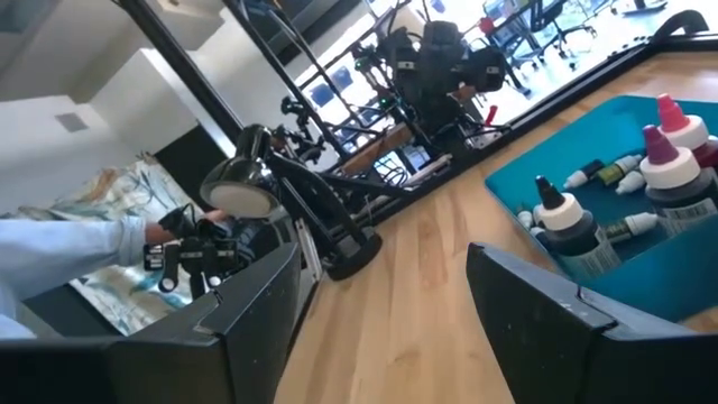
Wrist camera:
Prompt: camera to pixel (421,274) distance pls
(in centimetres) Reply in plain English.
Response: It's 51.2cm away.

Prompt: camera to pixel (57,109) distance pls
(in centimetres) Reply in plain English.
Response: It's 313.8cm away.

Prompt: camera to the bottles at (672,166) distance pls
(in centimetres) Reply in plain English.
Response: It's 22.4cm away.

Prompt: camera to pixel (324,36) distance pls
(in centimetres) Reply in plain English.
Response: It's 318.6cm away.

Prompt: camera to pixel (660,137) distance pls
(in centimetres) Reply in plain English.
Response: It's 22.5cm away.

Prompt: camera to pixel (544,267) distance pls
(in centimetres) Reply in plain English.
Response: It's 36.6cm away.

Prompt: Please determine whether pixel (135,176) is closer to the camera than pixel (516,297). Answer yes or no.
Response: No

